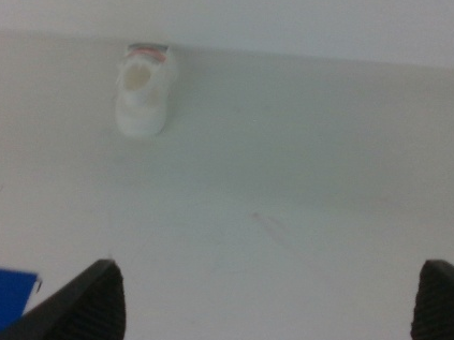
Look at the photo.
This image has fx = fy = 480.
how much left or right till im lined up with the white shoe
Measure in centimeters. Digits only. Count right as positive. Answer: -10.4
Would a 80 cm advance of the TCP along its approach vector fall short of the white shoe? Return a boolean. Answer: false
